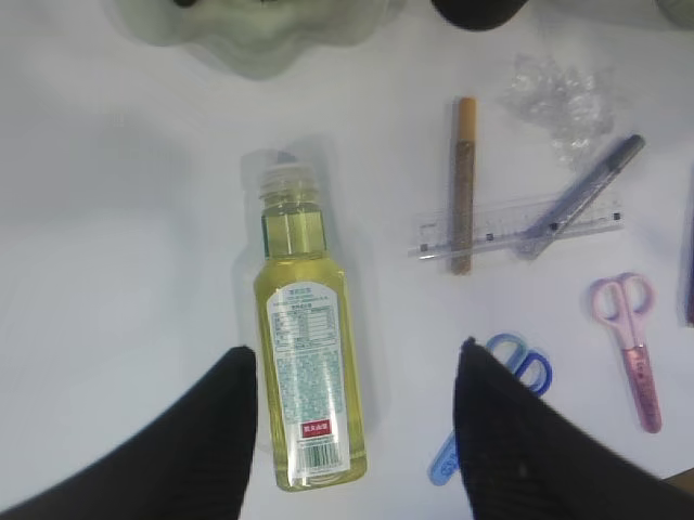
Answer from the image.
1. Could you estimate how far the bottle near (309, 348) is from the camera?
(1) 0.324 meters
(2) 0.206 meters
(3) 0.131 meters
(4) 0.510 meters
(1)
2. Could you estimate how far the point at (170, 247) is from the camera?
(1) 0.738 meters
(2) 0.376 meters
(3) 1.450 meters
(2)
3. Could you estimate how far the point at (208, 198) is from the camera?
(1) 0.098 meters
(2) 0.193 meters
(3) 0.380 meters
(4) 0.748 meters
(3)
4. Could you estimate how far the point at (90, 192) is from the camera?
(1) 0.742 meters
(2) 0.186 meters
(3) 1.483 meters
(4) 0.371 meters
(4)
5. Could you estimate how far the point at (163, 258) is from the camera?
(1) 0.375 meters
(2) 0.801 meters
(1)
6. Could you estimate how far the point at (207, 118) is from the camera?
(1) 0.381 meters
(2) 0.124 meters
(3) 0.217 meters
(1)
